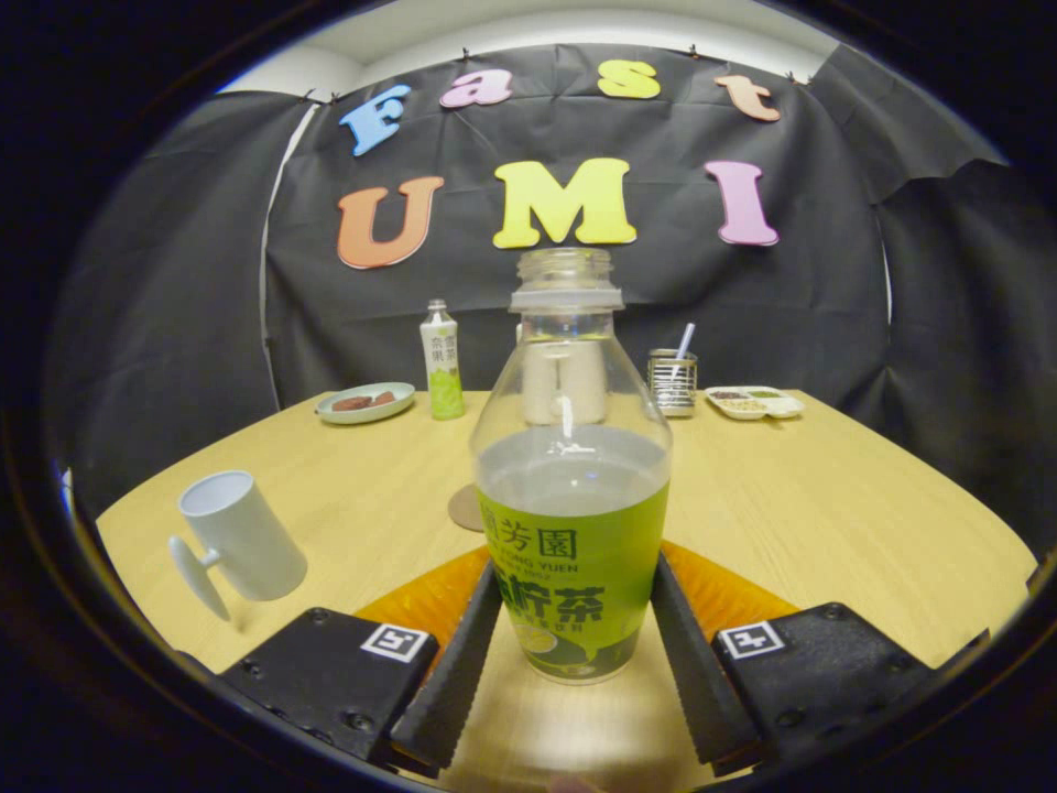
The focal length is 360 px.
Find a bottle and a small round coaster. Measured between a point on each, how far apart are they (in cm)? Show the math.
Bottle: at (570, 438), depth ≈ 9.4 cm
Small round coaster: at (462, 508), depth ≈ 29.9 cm
Gap in the image plane ≈ 14.3 cm
Depth gap = 29.9 − 9.4 = 20.5 cm
Distance = √(gap in the image plane² + depth gap²) = √(14.3² + 20.5²) = 25.0 cm
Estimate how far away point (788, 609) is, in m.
0.08
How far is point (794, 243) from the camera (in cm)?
63.0
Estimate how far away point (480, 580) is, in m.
0.11
